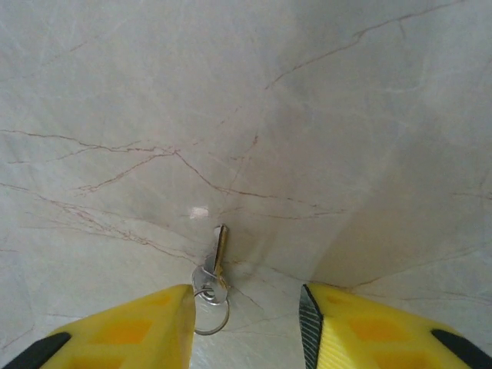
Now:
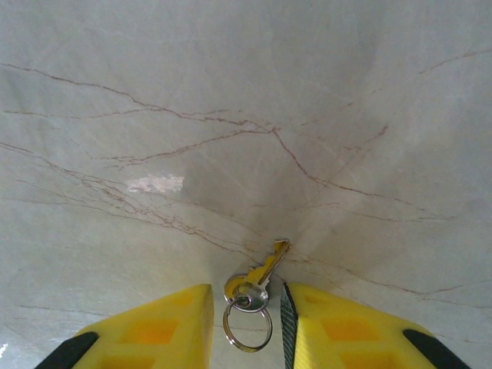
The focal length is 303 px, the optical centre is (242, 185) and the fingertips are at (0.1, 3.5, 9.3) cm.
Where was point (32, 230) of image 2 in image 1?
[42, 250]
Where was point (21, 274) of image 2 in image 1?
[43, 287]
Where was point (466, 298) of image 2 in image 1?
[389, 291]
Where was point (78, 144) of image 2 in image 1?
[54, 180]
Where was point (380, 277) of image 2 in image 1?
[304, 274]
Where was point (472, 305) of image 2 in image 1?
[398, 298]
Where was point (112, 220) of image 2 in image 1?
[90, 237]
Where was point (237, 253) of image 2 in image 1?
[182, 258]
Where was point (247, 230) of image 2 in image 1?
[182, 237]
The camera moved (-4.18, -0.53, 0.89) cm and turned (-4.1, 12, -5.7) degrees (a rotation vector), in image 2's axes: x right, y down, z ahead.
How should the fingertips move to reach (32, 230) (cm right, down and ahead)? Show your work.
Match in image 1: (42, 250)
Lens distortion: small
With the camera's turn undone = (42, 250) rotated by (4.1, -12, 5.7) degrees = (-68, 211)
Parallax in x = -68 - 32 = -100 px
Pixels from centre = -68 - 242 = -310 px
Depth = (focal length * move right - pixels from centre * move ahead) / parallax = (303 * (-4.18) - (-310) * 0.89) / (-100) = (-1266.54 - (-275.9)) / (-100) = -990.64 / (-100) = 9.9 cm
Right of the camera = (x - centre x) * depth / focal length = (32 - 242) * 9.9 / 303 = -6.9 cm
Down from the camera = (y - centre y) * depth / focal length = (230 - 185) * 9.9 / 303 = 1.5 cm
Offset = (right, down, depth) - fingertips = (-6.9, 1.5, 9.9) - (0.1, 3.5, 9.3) = (-7.0, -2.0, 0.6) cm
Would the fingertips close on that exact spot? no
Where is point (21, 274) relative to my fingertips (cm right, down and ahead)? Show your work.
Match in image 1: (43, 287)
Lens distortion: small
With the camera's turn undone = (43, 287) rotated by (4.1, -12, 5.7) degrees = (-69, 253)
Parallax in x = -69 - 21 = -90 px
Pixels from centre = -69 - 242 = -311 px
Depth = (focal length * move right - pixels from centre * move ahead) / parallax = (303 * (-4.18) - (-311) * 0.89) / (-90) = (-1266.54 - (-276.79)) / (-90) = -989.75 / (-90) = 11.0 cm
Right of the camera = (x - centre x) * depth / focal length = (21 - 242) * 11.0 / 303 = -8.0 cm
Down from the camera = (y - centre y) * depth / focal length = (274 - 185) * 11.0 / 303 = 3.2 cm
Offset = (right, down, depth) - fingertips = (-8.0, 3.2, 11.0) - (0.1, 3.5, 9.3) = (-8.1, -0.3, 1.7) cm
Would the fingertips close on that exact spot? no
